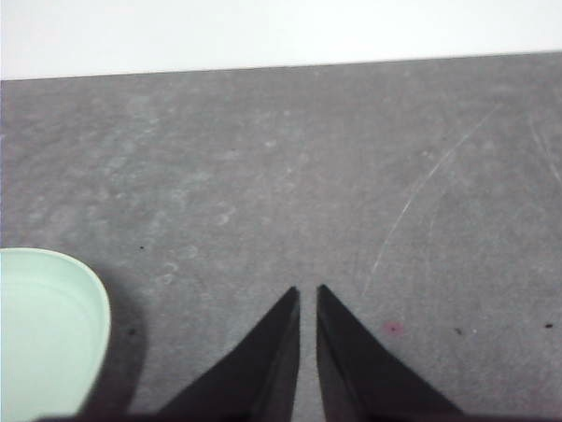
Input: How far is the green plate located at (54, 299) displaced sideways from the gripper fingers?
Options: left: 6.5in | right: 6.5in
Output: left: 6.5in
Input: If the end effector travels 2in straight along where it's pointed, does it stop short of the green plate located at (54, 299)?
Options: Yes | No
Output: Yes
